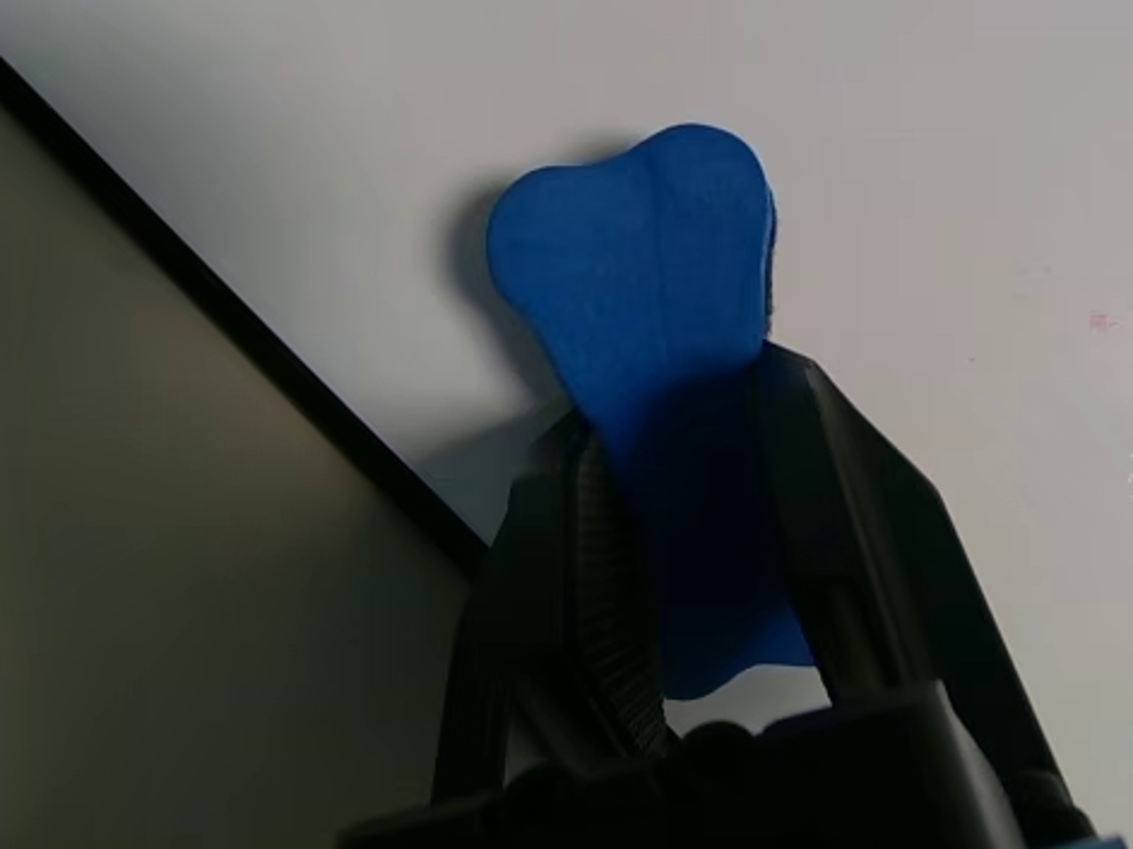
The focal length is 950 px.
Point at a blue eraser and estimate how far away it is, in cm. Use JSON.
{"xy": [631, 260], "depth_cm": 13.5}
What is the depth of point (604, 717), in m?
0.093
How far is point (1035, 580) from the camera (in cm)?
16.0
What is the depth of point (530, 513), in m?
0.112
